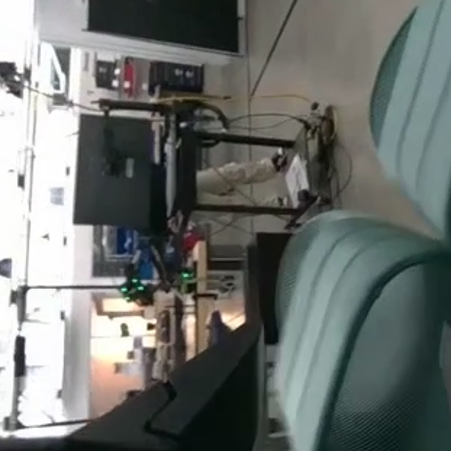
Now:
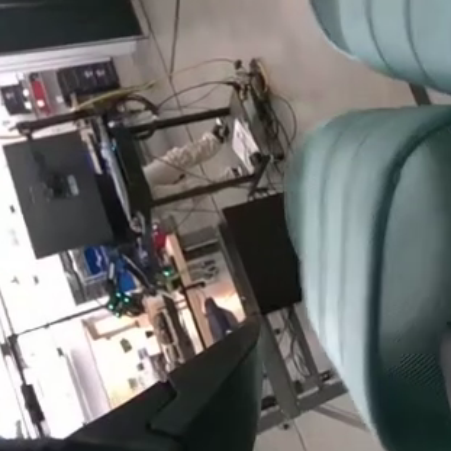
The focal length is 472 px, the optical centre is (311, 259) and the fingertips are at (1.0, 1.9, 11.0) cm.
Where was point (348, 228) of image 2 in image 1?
[329, 323]
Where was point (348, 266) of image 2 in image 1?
[320, 353]
